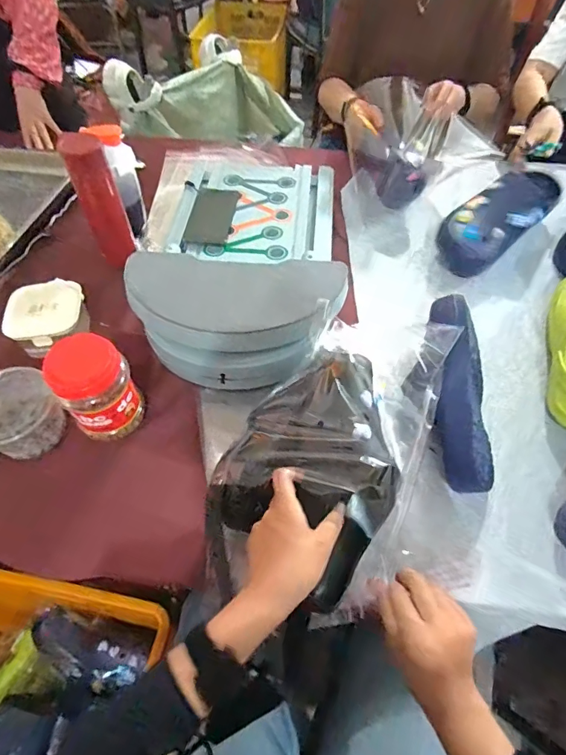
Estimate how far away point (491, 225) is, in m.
0.739
